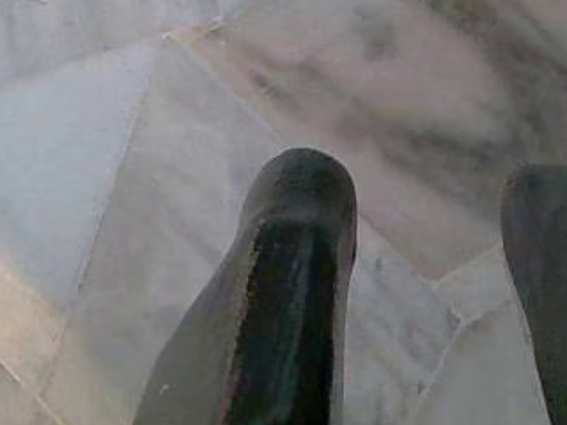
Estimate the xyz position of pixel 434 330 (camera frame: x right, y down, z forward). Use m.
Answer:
(0.139, 0.108, 0.658)

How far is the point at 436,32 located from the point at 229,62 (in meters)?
0.201

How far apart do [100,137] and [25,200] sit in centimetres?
8.8

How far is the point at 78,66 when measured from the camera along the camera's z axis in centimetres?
67.8

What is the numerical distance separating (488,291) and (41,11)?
1.625ft

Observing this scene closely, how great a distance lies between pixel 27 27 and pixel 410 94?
0.368m

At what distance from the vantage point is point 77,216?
2.197 feet

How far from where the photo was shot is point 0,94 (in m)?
0.679

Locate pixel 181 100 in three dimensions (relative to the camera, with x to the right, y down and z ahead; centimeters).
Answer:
(-9.5, -10.5, 67.3)

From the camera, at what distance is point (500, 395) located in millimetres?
655

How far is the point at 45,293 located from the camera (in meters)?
0.666

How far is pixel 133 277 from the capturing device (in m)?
0.665

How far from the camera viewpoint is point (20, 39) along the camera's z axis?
2.234 feet

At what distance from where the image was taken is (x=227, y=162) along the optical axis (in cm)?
66.9

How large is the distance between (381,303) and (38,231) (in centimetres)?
32.0

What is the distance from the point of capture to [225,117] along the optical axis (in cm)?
67.1

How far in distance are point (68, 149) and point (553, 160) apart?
1.499 ft

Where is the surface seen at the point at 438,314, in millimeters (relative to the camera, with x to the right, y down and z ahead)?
(143, 93, 658)
